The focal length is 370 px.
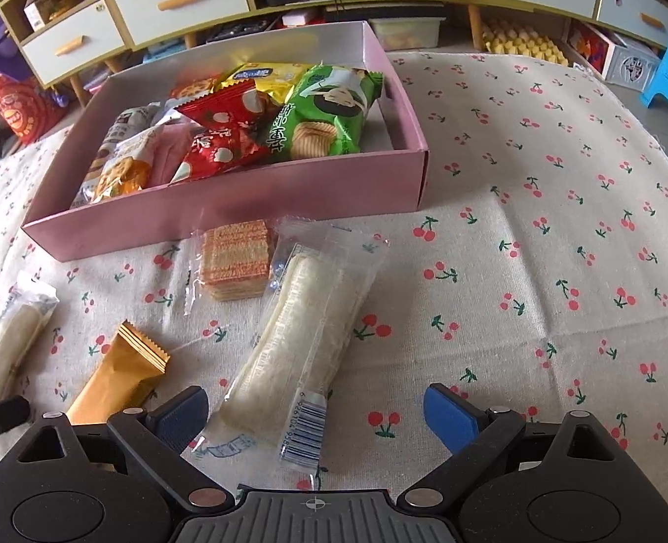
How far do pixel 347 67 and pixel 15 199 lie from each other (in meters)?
0.356

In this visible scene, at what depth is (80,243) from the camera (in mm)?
197

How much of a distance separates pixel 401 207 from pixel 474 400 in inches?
4.35

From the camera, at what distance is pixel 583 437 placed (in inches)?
2.73

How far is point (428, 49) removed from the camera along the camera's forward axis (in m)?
0.945

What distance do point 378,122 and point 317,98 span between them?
0.067 meters

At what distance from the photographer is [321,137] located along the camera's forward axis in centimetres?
19.3

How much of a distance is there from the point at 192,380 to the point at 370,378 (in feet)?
0.278

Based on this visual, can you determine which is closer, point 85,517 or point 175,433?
point 85,517

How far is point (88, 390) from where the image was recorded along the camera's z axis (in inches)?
5.88

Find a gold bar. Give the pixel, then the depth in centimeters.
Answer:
(123,375), 15.4 centimeters

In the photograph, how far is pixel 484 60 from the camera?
0.305 meters

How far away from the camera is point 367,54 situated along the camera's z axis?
0.943 ft

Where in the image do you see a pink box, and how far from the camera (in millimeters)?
[237,208], 191 millimeters

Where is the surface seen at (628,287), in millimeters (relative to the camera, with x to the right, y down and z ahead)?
(174, 5, 166)

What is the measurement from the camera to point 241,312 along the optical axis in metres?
0.182

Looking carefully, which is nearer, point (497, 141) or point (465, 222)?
point (465, 222)

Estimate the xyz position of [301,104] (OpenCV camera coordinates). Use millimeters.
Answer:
(-18, -97, 197)

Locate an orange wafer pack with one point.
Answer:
(237, 259)

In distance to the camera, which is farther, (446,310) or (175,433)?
(446,310)
